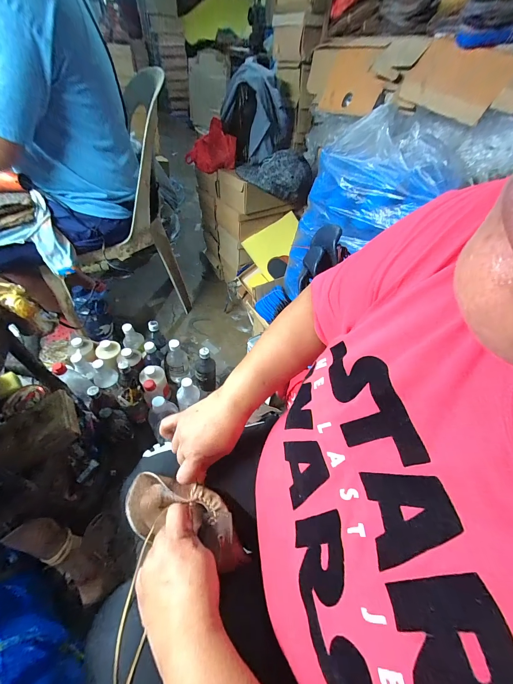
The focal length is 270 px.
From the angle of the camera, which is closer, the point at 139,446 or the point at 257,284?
the point at 139,446

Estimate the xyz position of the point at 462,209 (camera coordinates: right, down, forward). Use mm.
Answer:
(147, -95, 191)

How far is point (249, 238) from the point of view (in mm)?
1058

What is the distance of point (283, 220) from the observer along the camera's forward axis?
1.09 meters

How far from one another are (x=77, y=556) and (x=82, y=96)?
3.106ft

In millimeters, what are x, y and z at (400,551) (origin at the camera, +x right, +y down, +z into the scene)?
(85, 125, 159)

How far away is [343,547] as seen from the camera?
0.18 m

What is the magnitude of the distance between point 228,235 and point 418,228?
0.92 meters

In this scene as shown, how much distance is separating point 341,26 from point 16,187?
1008 mm

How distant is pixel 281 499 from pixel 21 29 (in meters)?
0.81

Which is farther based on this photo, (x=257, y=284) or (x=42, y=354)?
(x=257, y=284)

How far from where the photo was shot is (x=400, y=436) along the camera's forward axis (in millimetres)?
188

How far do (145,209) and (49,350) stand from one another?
566 mm

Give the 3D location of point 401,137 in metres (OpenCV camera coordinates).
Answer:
(0.341, -0.481, 0.631)

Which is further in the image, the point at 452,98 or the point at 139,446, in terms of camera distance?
the point at 139,446

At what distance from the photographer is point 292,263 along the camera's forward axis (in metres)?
0.91

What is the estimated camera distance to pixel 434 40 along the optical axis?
0.59 meters

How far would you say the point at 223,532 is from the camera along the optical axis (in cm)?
32.9

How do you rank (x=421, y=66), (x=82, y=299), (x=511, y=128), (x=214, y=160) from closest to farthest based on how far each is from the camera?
(x=511, y=128) < (x=421, y=66) < (x=82, y=299) < (x=214, y=160)

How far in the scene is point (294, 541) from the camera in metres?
0.22

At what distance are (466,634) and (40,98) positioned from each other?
914mm

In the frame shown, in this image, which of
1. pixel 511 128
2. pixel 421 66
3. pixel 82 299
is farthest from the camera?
pixel 82 299

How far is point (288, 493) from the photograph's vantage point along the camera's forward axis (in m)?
0.24
